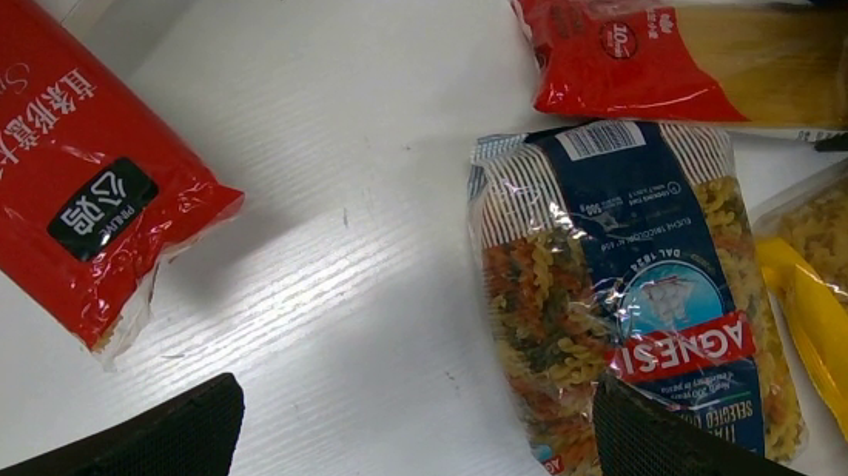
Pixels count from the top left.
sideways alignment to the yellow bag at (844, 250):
21.4 cm to the right
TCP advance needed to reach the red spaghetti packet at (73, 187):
9.3 cm
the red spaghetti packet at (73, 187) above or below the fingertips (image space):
above
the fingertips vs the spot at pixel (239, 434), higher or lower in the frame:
higher
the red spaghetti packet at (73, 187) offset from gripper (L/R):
12.8 cm to the left
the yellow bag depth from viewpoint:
30.8 cm
